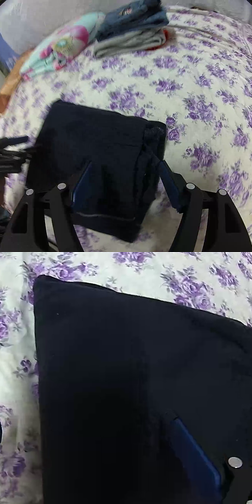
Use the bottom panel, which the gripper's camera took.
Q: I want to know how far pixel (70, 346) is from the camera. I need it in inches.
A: approx. 5.0 inches
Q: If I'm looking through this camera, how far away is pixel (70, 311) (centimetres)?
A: approx. 13.3 centimetres
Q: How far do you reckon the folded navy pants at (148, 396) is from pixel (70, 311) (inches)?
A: approx. 3.1 inches
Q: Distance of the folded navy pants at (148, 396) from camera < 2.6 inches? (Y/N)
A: N
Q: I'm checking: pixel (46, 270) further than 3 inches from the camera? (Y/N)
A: Y
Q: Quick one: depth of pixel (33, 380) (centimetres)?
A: approx. 14.4 centimetres
